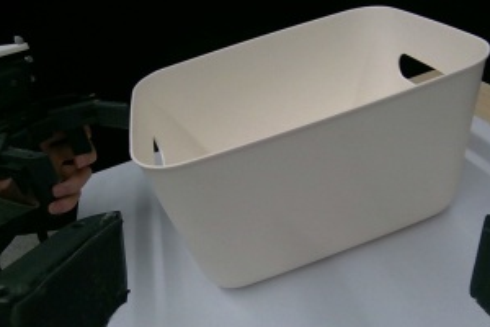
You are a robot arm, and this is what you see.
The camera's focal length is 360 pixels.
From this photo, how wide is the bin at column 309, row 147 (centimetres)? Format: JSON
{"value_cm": 22.9}
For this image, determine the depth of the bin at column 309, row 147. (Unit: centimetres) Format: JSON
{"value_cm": 22.6}
